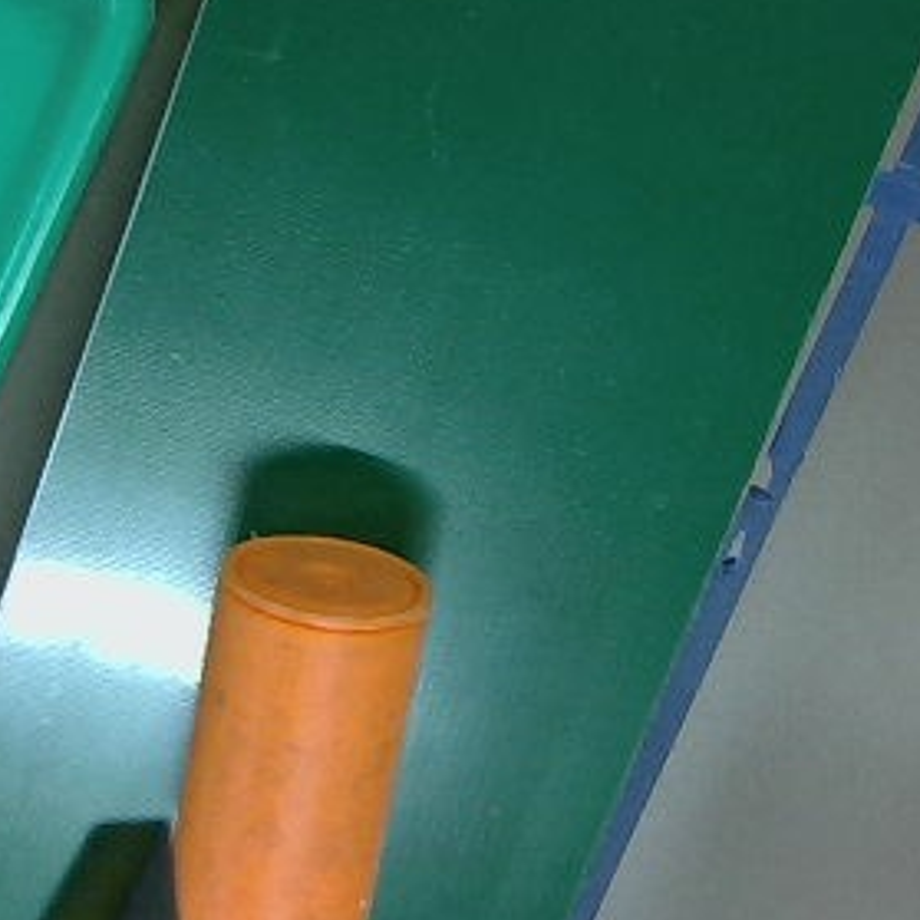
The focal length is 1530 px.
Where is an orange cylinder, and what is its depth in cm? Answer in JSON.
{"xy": [318, 621], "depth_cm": 32.0}
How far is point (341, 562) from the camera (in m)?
0.34
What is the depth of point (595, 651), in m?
0.35
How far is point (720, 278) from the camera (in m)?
0.34
